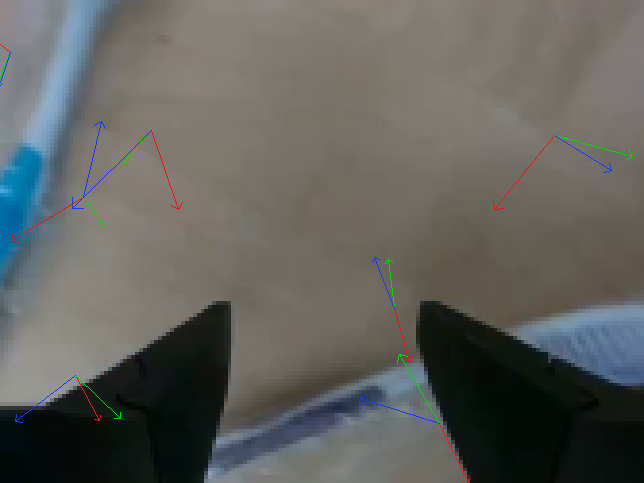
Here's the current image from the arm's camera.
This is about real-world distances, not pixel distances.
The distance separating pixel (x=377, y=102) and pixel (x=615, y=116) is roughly 55 mm.
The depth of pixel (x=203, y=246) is 112 mm.
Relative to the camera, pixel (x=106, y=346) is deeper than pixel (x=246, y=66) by 22 mm.
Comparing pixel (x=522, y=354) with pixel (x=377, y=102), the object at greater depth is pixel (x=377, y=102).
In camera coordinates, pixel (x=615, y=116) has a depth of 107 mm.
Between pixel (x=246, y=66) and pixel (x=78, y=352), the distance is 94 mm.
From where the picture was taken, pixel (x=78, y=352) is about 121 mm away.
